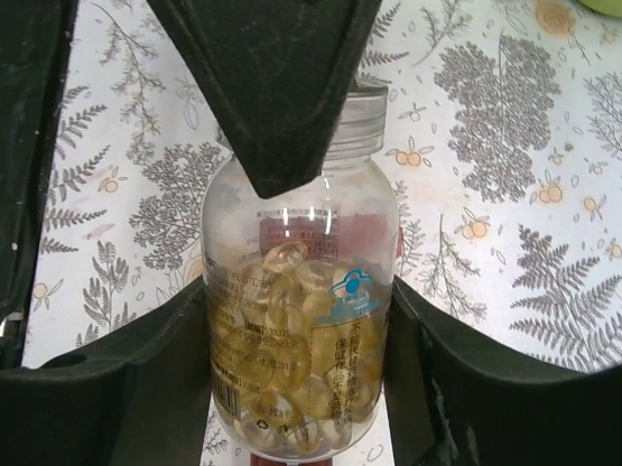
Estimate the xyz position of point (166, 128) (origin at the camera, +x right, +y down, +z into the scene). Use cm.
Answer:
(-9.4, -6.8, 28.2)

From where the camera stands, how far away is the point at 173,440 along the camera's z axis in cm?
9.0

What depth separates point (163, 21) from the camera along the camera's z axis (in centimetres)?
6.9

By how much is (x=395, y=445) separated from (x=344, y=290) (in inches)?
1.96

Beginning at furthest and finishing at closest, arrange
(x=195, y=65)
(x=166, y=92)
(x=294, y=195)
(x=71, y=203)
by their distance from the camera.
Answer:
1. (x=166, y=92)
2. (x=71, y=203)
3. (x=294, y=195)
4. (x=195, y=65)

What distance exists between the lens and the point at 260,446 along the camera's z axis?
0.373ft

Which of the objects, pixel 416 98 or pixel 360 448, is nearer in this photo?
pixel 360 448

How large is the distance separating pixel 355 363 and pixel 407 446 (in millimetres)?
22

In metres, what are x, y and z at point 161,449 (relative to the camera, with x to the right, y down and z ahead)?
(-0.028, 0.041, 0.083)

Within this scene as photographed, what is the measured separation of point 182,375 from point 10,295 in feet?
0.705

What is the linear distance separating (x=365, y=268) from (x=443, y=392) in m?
0.033

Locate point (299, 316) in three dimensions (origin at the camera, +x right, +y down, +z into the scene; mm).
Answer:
(-3, 18, 98)

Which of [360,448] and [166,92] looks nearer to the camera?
[360,448]

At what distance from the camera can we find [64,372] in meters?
0.064

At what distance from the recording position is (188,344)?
100mm

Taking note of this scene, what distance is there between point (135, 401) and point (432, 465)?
2.18 inches

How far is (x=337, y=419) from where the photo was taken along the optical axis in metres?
0.112

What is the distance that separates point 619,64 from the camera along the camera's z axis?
0.320 metres

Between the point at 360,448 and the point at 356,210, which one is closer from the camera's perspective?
the point at 356,210

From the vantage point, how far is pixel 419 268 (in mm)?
271

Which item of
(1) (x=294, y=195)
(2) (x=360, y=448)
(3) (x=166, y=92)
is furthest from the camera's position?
(3) (x=166, y=92)

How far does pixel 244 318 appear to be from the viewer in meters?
0.101

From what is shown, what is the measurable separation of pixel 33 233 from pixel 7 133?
7.1cm
